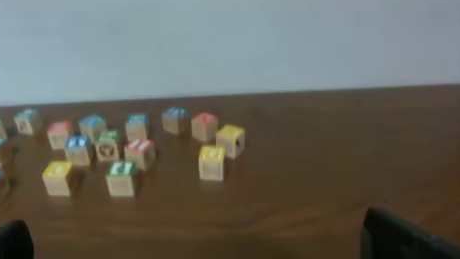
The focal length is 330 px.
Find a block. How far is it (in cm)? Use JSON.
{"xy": [213, 153], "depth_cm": 40.1}
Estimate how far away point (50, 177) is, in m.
0.380
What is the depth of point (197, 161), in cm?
44.0
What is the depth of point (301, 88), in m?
0.624
